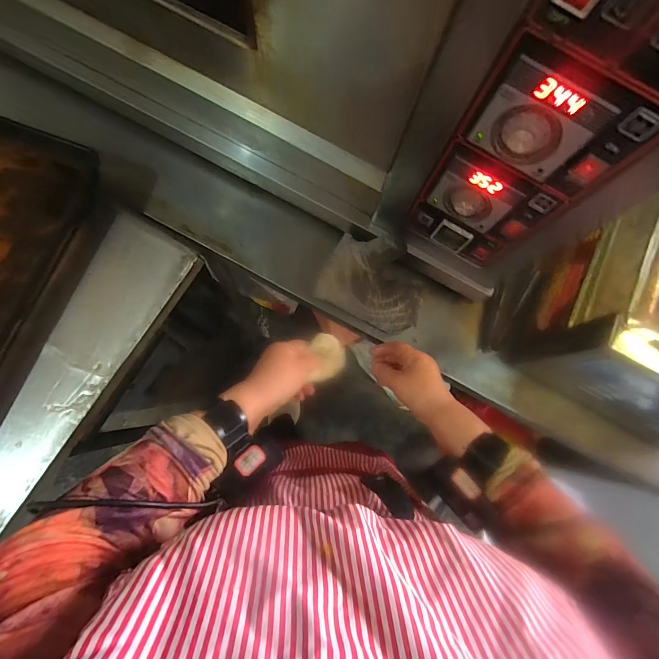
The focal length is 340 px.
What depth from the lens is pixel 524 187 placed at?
1.203 ft

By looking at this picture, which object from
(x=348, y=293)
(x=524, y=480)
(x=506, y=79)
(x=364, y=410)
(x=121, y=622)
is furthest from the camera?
(x=364, y=410)

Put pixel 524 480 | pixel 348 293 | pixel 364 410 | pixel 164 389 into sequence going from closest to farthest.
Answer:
pixel 524 480 < pixel 348 293 < pixel 164 389 < pixel 364 410

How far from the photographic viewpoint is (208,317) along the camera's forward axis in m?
1.139

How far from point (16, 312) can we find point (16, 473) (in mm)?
242

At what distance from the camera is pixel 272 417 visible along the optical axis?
117.9 cm

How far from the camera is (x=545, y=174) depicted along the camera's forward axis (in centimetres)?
34.0

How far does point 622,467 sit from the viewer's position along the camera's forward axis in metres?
0.645

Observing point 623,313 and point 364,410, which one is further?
point 364,410

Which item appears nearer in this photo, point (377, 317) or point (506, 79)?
point (506, 79)

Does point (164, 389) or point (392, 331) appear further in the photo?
point (164, 389)

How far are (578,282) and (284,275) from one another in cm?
50.8

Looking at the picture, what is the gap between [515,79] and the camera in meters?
0.282

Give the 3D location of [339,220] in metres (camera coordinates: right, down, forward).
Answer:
(0.018, -0.199, 0.618)

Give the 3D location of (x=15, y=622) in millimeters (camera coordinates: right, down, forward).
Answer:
(-159, 148, 171)

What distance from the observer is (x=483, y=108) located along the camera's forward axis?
1.050 ft

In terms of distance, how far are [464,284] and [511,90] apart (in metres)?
0.362

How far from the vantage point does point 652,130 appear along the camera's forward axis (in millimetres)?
269

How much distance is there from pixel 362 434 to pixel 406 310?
32.21 inches

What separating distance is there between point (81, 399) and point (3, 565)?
35.8 cm

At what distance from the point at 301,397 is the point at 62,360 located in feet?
1.293

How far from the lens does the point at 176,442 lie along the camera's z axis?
31.2 centimetres

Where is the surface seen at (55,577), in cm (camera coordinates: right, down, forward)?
(-16.7, 15.1, 20.6)
